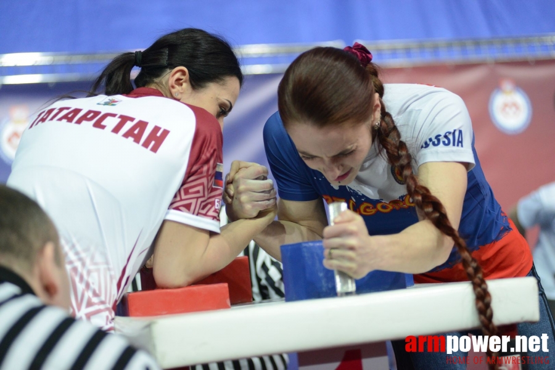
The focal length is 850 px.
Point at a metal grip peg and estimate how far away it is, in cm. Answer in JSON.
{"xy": [340, 275], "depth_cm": 151.7}
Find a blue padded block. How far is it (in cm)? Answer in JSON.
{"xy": [323, 279], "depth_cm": 157.4}
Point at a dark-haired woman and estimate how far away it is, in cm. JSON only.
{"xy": [138, 171], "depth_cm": 164.0}
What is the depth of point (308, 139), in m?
1.78
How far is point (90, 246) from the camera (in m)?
1.58
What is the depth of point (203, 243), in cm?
175.1
